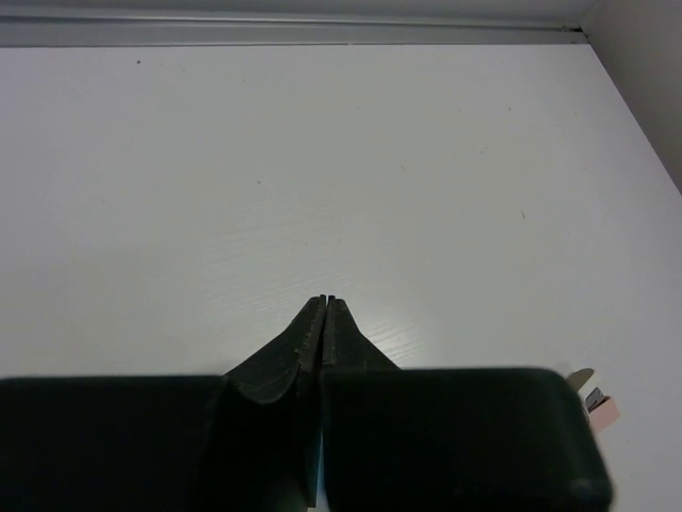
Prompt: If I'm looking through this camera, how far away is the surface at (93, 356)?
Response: approx. 24.6 cm

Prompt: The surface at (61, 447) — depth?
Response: approx. 3.0 cm

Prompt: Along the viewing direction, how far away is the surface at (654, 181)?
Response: approx. 50.9 cm

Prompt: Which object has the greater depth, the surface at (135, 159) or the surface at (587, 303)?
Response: the surface at (587, 303)

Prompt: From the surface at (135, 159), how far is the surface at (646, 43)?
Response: approx. 67.3 cm

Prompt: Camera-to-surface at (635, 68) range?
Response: approx. 59.4 cm

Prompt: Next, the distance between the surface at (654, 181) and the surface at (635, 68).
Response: approx. 20.0 cm

